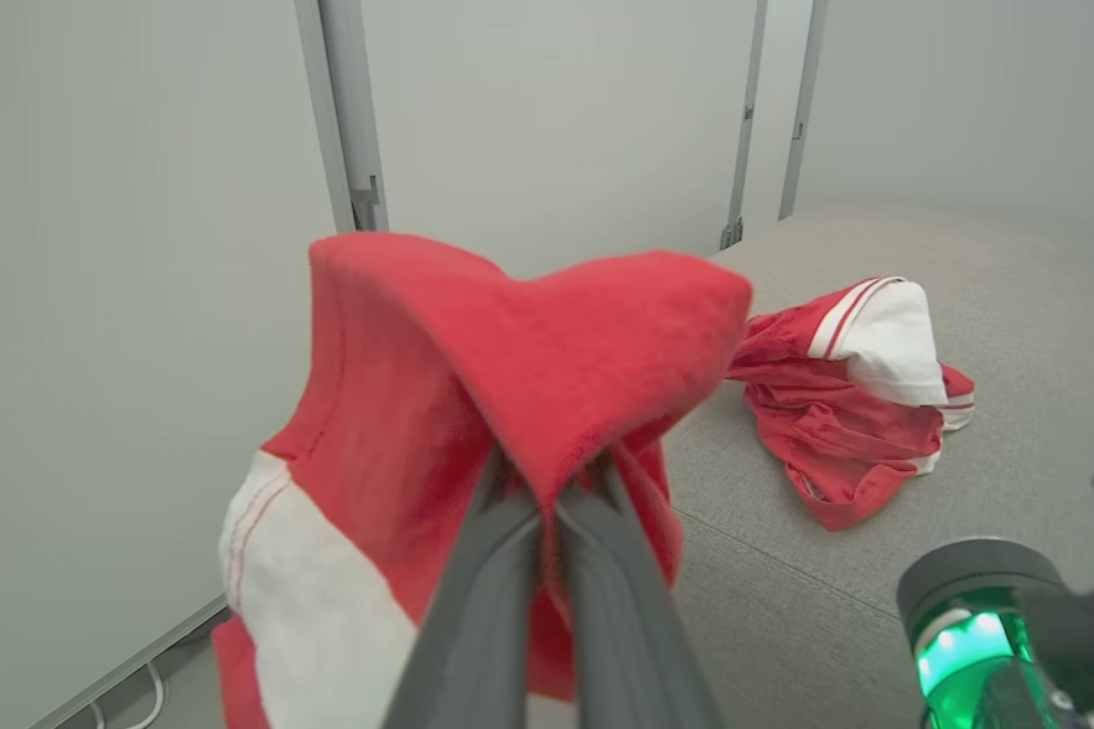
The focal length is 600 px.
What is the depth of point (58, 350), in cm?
50.9
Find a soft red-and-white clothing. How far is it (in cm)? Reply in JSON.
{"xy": [857, 402], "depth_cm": 42.5}
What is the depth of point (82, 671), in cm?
59.8
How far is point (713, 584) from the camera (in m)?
0.427
